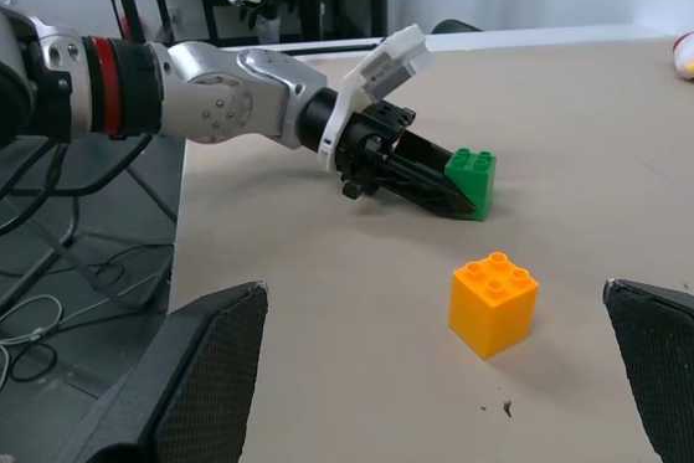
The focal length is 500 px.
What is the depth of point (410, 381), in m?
0.233
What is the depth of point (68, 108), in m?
0.282
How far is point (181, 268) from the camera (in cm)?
30.7
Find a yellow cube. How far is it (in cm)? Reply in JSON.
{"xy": [493, 304], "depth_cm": 22.5}
